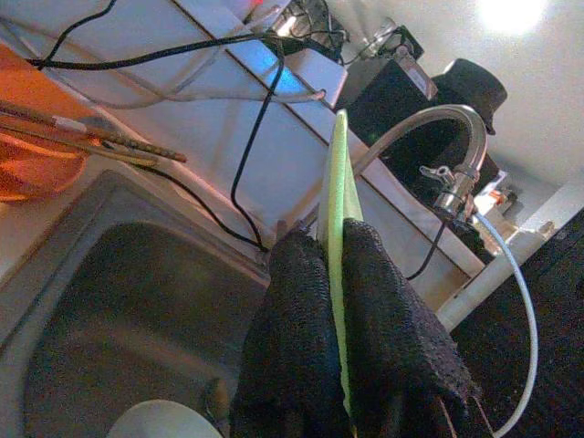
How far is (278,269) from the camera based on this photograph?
7.6 centimetres

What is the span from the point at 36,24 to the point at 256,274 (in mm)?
375

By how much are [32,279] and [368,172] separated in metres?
0.424

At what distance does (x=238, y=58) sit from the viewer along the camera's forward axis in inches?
17.35

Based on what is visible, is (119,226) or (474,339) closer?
(119,226)

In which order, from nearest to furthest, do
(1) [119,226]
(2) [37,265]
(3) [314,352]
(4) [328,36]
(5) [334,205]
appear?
(3) [314,352], (5) [334,205], (2) [37,265], (1) [119,226], (4) [328,36]

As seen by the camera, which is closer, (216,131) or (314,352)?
(314,352)

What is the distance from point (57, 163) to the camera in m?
0.305

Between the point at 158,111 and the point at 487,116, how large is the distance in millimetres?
540

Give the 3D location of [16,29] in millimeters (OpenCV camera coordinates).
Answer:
(-288, -200, 377)

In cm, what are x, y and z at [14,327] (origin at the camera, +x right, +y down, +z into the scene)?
(-15.9, 5.9, 20.7)

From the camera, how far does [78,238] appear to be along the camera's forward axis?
29.8 cm

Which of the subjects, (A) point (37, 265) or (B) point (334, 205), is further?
(A) point (37, 265)

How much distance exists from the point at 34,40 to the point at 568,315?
0.706m

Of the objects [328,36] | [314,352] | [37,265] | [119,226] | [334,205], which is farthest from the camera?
[328,36]

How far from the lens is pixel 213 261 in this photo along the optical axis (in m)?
0.467

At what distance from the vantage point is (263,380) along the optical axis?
6.0cm

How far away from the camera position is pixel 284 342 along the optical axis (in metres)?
0.062

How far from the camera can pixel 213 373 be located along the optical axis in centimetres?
52.1

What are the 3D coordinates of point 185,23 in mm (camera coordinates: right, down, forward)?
(-123, -223, 407)

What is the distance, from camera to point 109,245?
352mm

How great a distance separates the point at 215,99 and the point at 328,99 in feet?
0.467

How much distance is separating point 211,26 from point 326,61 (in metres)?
0.141
